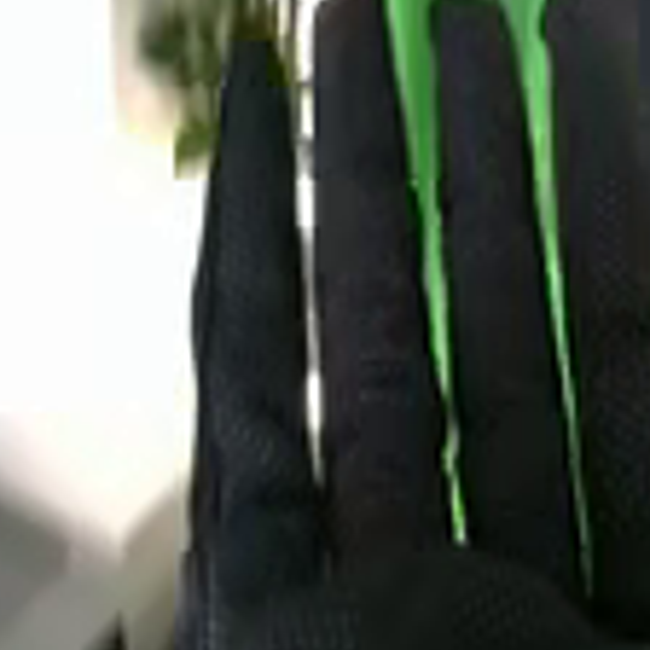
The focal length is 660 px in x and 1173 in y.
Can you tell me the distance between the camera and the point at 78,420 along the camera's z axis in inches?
127.82

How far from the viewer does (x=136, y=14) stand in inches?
115.62

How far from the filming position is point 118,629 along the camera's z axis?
3.36 meters

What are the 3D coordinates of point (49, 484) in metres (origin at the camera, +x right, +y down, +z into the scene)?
(-1.242, 0.410, 3.374)

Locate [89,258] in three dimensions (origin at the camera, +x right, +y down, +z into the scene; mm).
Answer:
(-982, -167, 3070)

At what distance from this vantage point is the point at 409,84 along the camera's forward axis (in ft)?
4.62

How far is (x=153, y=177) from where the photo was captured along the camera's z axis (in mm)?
3120

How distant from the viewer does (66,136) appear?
300.9cm

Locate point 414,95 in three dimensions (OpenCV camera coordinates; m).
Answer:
(0.198, -0.281, 1.412)

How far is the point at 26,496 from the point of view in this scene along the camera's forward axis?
3.43 meters

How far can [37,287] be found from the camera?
3.20 meters

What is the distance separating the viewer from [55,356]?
3233 millimetres
